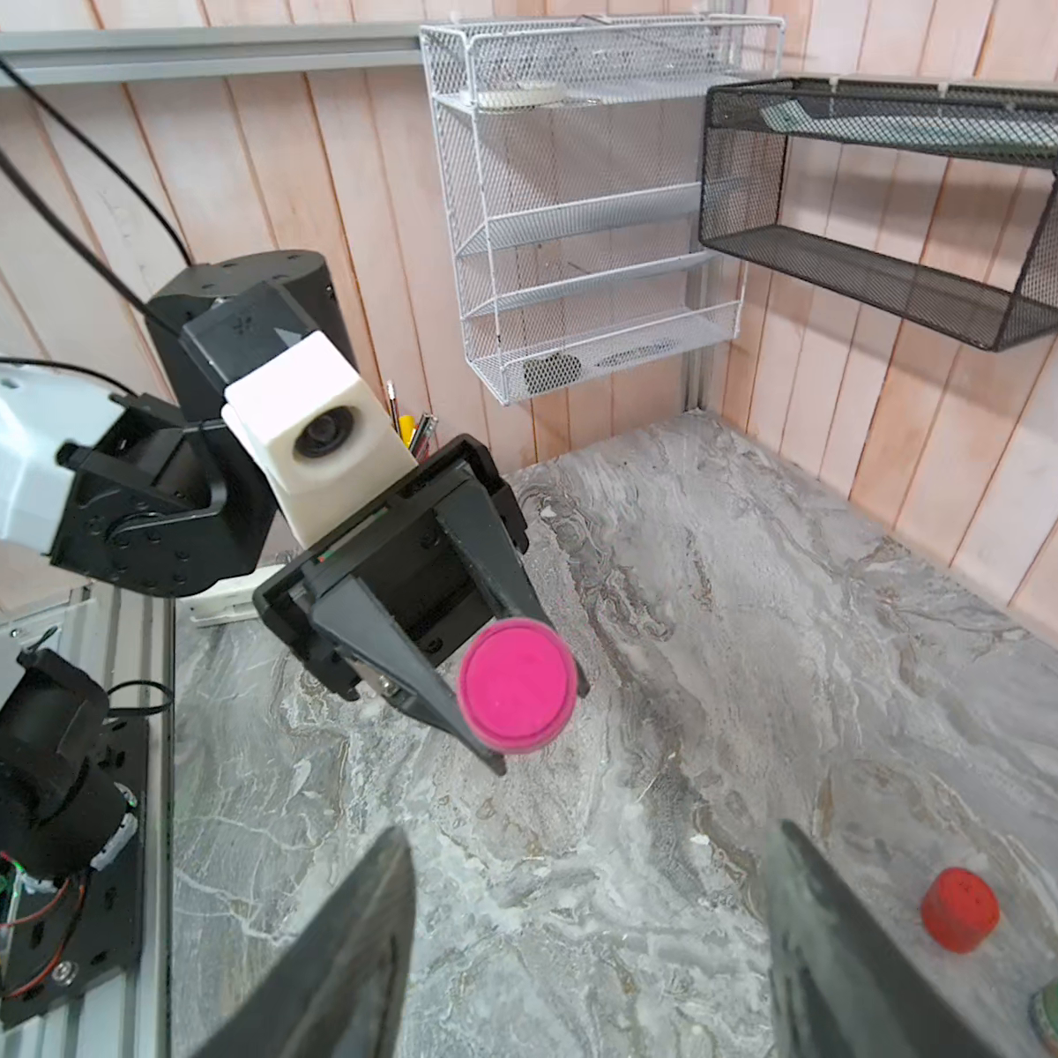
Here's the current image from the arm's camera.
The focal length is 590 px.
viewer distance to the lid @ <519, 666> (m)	0.162
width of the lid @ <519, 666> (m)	0.032
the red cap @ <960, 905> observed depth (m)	0.349
